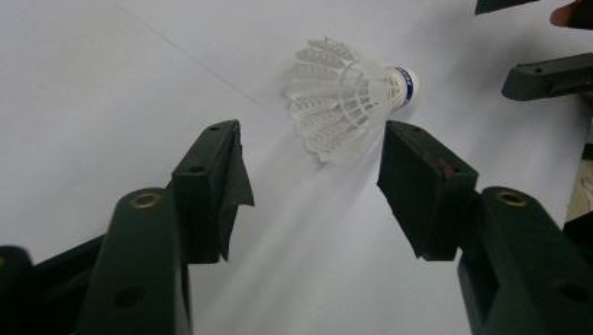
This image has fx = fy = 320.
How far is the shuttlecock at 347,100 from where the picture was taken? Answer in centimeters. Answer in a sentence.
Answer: The camera is separated from the shuttlecock at 347,100 by 19.8 centimeters.
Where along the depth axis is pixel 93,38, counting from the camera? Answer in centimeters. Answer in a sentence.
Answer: From the viewpoint of this photo, pixel 93,38 is 17.8 centimeters away.
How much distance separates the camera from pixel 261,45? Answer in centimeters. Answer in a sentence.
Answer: Pixel 261,45 sits 20.2 centimeters from the camera.
